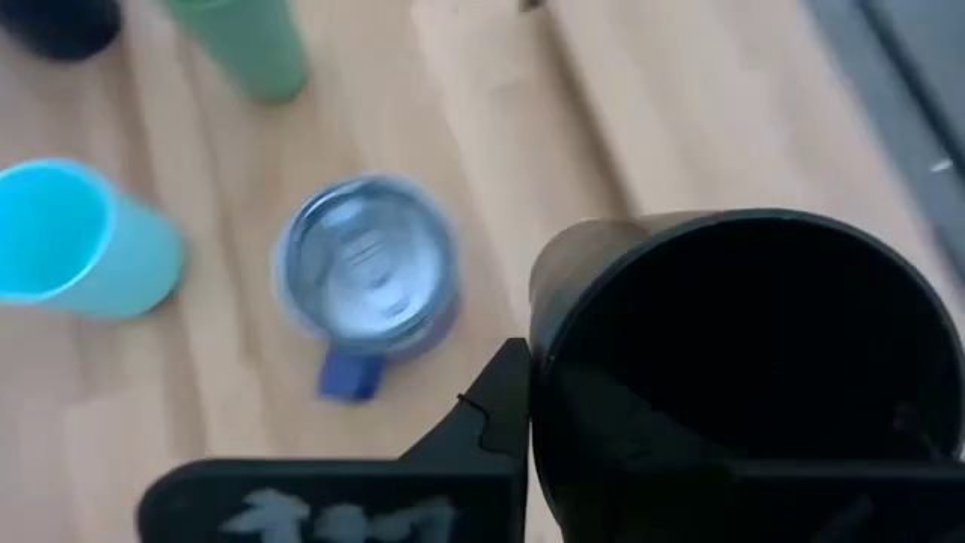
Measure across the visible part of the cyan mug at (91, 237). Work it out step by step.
Real size: about 9.2 cm
Opposite edges: (91, 168), (91, 315)
Size in the image = 315 - 168 = 147 px
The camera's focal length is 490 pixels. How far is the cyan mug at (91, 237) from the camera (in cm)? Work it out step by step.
Depth = focal length * real size / size in the image = 490 * 9.2 / 147 = 30.7 cm
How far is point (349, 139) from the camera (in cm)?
39.6
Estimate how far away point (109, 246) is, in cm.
27.9
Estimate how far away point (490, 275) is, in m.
0.373
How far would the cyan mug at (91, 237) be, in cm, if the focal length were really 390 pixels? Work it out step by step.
Depth = focal length * real size / size in the image = 390 * 9.2 / 147 = 24.4 cm
